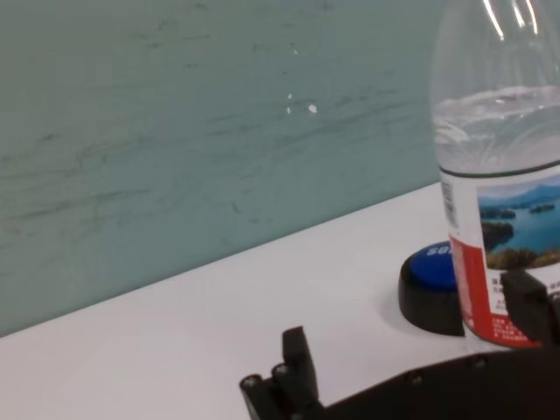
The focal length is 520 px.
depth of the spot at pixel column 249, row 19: 0.50 m
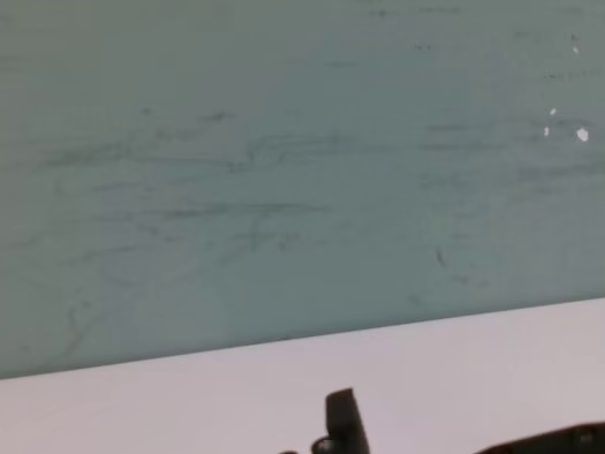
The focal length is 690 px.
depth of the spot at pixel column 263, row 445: 0.37 m
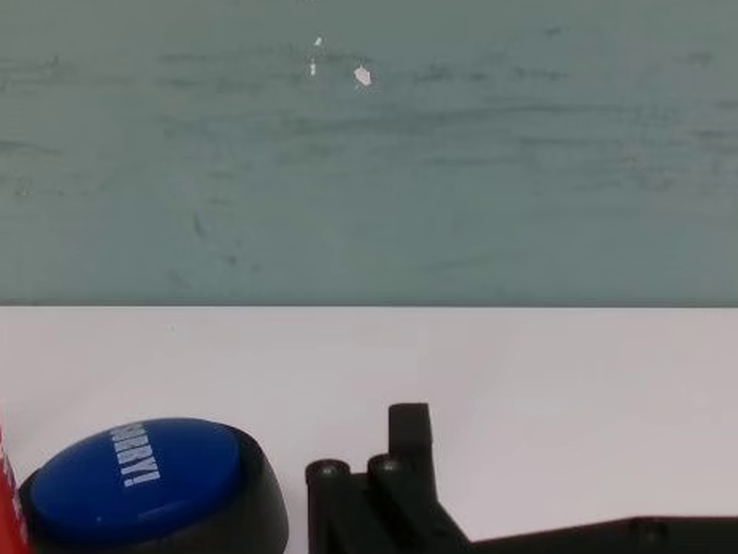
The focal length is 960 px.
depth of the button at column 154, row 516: 0.28 m
